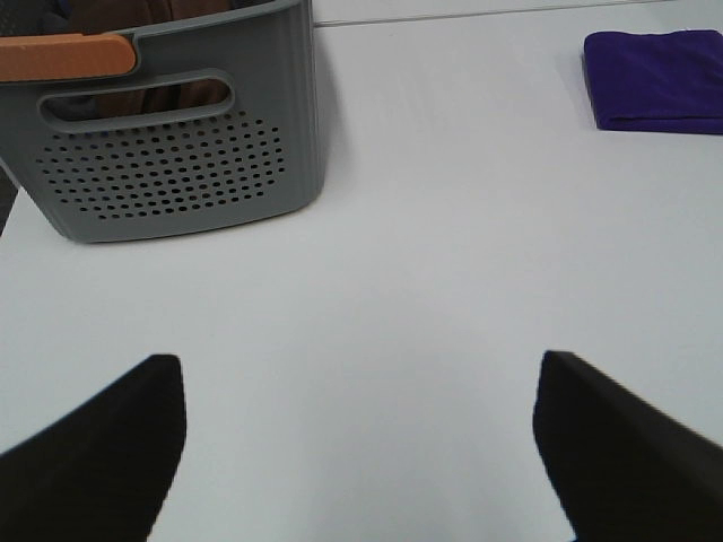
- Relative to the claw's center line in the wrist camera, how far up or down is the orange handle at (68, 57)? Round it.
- up by 6 centimetres
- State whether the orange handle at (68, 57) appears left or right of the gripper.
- left
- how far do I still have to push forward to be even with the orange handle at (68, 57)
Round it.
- about 24 centimetres
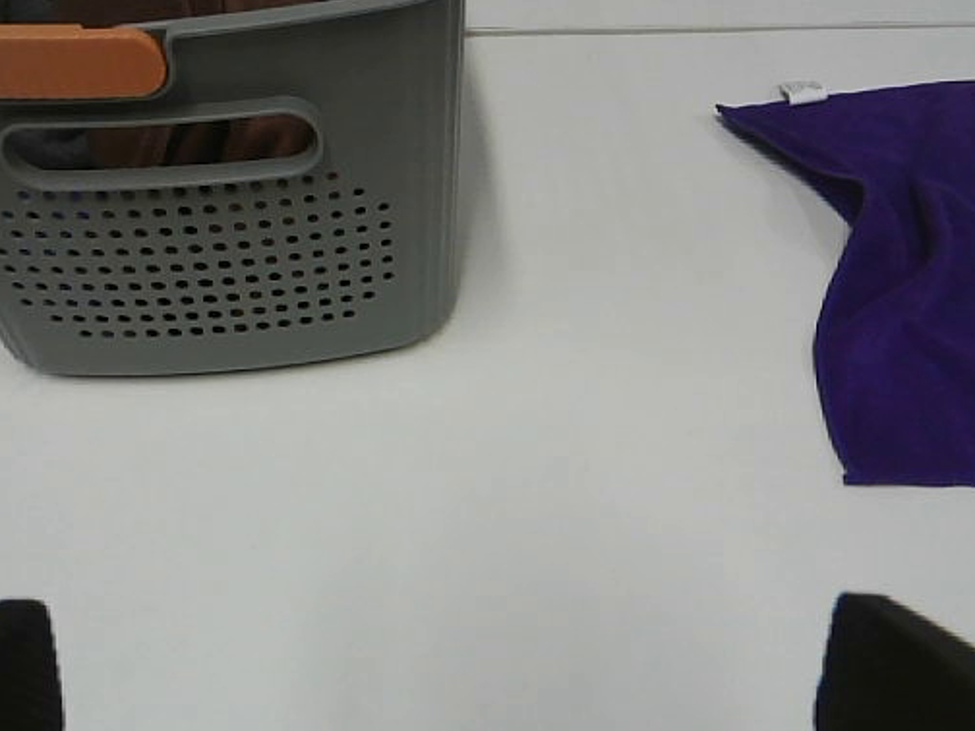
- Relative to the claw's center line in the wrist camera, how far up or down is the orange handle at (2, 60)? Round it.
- up by 7 centimetres
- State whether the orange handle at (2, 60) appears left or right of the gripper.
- left
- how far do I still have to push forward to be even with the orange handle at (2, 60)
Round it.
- about 25 centimetres
